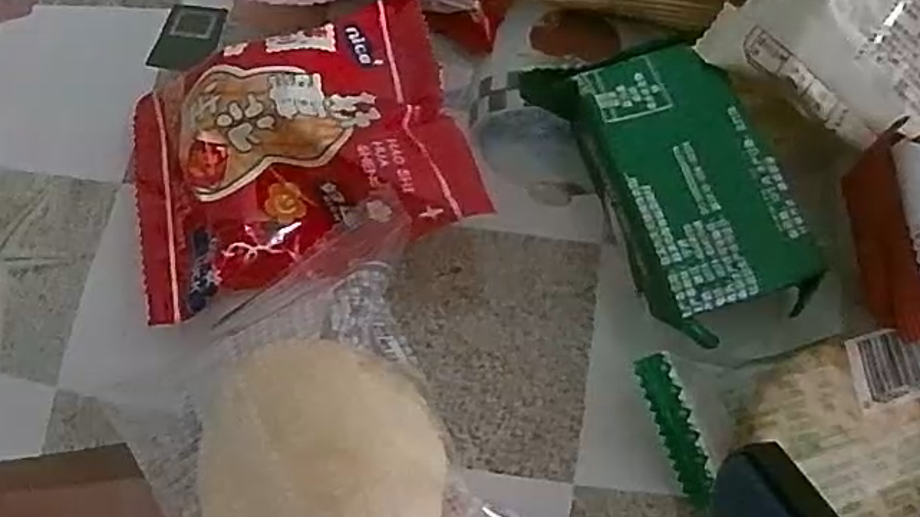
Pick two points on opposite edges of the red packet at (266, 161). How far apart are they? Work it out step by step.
True size ≈ 8.5 cm
Edges: (138, 207), (441, 99)
Size in the image = √((441 − 138)² + (207 − 99)²) = 322 px
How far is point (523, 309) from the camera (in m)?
0.214
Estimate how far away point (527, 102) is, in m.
0.226
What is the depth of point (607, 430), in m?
0.197
